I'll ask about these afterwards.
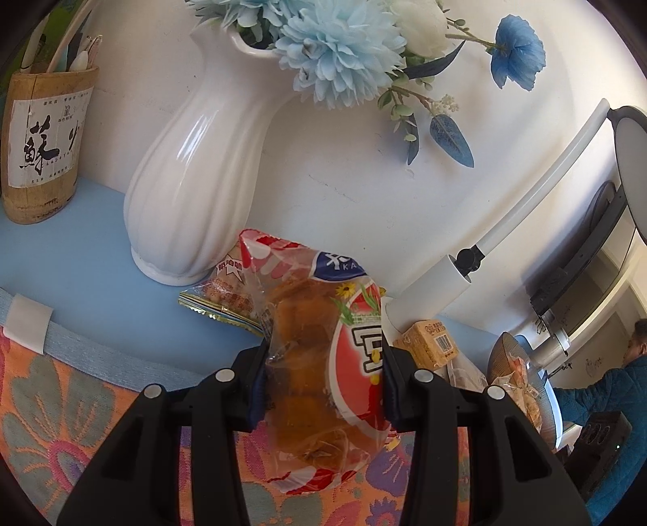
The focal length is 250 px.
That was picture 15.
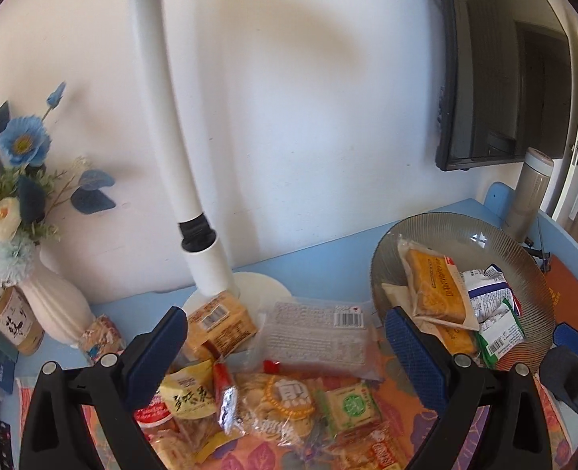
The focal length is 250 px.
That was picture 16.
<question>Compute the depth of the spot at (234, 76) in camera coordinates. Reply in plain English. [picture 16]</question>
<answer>Approximately 8.8 in.</answer>
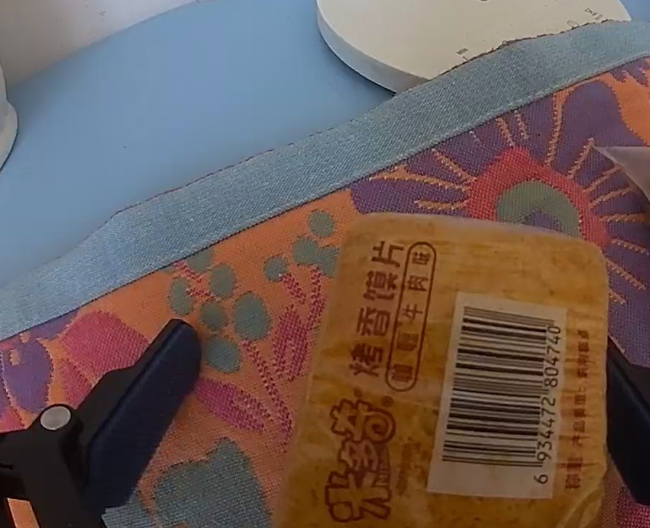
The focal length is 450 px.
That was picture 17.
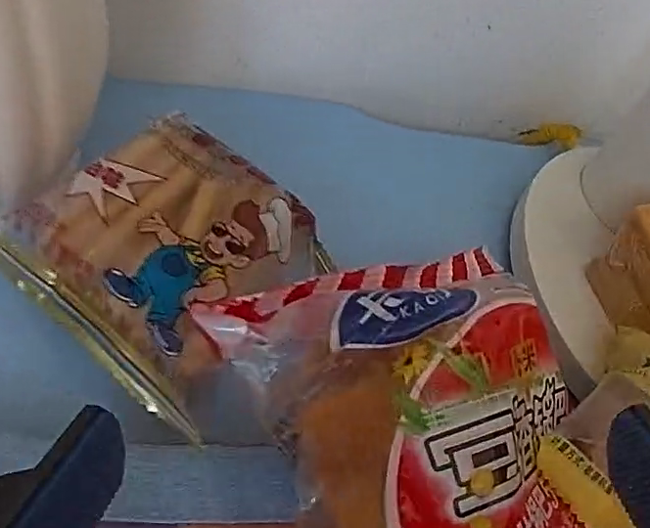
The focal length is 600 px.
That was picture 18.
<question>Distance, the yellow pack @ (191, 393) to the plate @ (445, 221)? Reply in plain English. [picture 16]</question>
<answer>14.5 in or so.</answer>
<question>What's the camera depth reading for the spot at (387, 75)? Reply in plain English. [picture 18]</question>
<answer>About 10.0 in from the camera.</answer>
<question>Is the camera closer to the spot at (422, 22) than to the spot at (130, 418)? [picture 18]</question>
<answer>No.</answer>
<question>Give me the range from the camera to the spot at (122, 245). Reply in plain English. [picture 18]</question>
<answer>It's 6.0 in away.</answer>
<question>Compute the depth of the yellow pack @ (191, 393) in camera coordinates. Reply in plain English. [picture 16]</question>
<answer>Roughly 6.4 in.</answer>
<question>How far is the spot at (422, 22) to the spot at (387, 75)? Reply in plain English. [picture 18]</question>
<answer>Roughly 1.2 in in a straight line.</answer>
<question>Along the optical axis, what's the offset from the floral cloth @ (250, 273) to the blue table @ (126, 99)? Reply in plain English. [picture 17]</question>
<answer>That's about 2.4 in.</answer>
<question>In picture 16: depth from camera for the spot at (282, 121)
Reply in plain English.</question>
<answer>Depth: 10.7 in.</answer>
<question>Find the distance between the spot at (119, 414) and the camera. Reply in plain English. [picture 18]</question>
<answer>Somewhere near 6.0 in.</answer>
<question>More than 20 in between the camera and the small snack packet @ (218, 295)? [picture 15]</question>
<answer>No.</answer>
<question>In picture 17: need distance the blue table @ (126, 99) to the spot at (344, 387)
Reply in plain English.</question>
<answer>Approximately 6.9 in.</answer>
